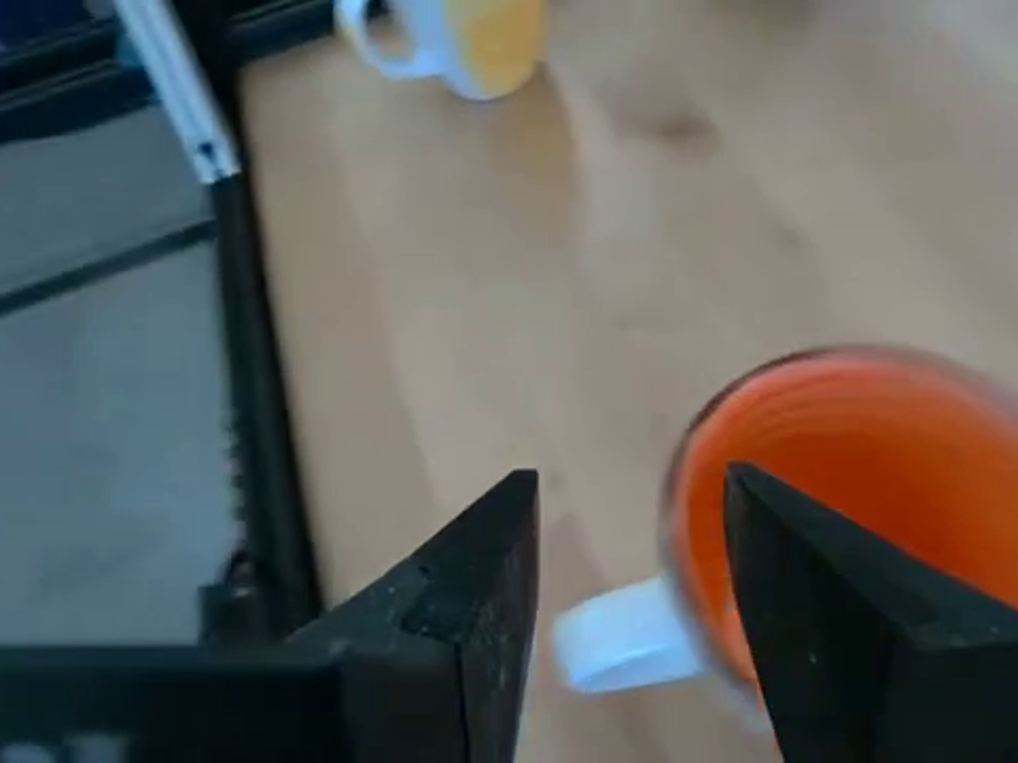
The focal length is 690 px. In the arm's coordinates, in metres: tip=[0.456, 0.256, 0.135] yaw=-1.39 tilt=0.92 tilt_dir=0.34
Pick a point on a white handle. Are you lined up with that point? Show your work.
White handle: pixel (384, 66)
Where the gripper would land if it went straight down: (684, 655)
Error right in the picture ≈ -0.128 m
Error up in the picture ≈ 0.281 m
Picture right, in the arm's axes = (cos(yaw), sin(yaw)) = (cos(-1.39), sin(-1.39)) = (0.180, -0.984)
Picture up, in the arm's axes = (-sin(yaw), cos(yaw)) = (0.984, 0.180)
Move = error right * picture right + error up * picture up = -0.128 * (0.180, -0.984) + 0.281 * (0.984, 0.180) = (0.253, 0.177) m
Target = tip + move = (0.456, 0.256) + (0.253, 0.177) = (0.709, 0.433) m
Length of the move = sqrt(0.253^2 + 0.177^2) = 0.309 m
Lined up (within 0.02 m)? 0.309 >= 0.02, so no
